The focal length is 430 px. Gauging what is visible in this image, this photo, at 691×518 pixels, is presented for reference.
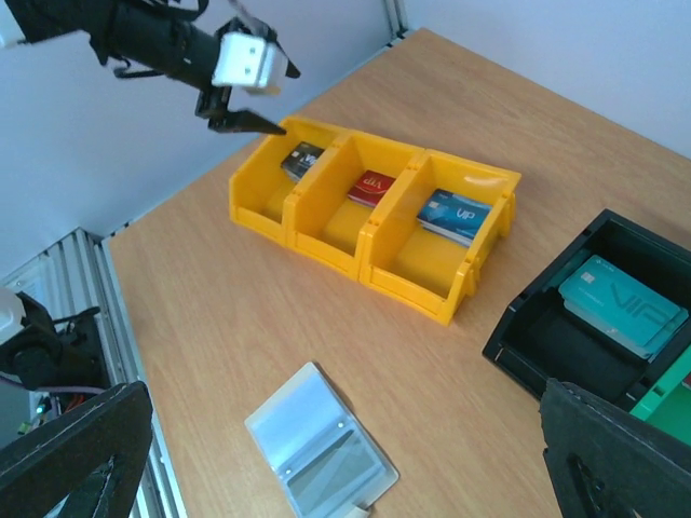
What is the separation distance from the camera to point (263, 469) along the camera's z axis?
0.45 meters

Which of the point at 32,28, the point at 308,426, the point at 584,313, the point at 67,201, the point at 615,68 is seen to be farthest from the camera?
the point at 67,201

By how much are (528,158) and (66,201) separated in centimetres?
75.4

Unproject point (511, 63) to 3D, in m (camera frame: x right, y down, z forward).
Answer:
(0.262, -0.299, 0.653)

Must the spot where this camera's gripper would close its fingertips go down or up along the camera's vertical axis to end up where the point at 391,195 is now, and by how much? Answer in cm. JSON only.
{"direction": "up", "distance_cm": 10.4}

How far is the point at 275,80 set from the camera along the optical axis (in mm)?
424

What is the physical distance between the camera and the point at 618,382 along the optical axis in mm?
401

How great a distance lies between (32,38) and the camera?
13.79 inches

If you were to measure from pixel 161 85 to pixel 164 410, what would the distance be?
1.669 feet

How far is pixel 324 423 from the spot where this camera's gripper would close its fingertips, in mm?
391

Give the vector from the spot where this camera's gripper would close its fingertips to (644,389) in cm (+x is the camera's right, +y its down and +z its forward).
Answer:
(23.1, 6.8, 22.7)

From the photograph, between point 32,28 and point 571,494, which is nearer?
point 571,494

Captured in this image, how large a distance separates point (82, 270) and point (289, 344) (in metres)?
0.43

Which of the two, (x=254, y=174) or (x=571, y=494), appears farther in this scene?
(x=254, y=174)

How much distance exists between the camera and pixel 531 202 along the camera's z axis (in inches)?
20.75

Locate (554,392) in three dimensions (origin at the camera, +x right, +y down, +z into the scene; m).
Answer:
(0.045, 0.029, 0.090)

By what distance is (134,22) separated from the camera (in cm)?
39.2

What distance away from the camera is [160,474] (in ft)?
1.61

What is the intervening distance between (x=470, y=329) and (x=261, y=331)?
0.26 metres

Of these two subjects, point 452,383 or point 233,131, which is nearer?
point 452,383

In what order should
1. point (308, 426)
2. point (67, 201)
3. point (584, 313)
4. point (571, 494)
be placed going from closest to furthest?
1. point (571, 494)
2. point (584, 313)
3. point (308, 426)
4. point (67, 201)

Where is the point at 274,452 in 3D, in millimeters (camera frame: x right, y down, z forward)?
(-73, 213, 457)

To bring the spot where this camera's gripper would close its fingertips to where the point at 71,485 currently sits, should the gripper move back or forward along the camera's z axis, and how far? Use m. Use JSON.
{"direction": "back", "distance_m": 0.026}

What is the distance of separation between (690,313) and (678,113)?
0.24 metres

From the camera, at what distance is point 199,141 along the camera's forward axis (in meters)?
0.79

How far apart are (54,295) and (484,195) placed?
2.279 ft

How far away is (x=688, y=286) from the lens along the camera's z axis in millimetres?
374
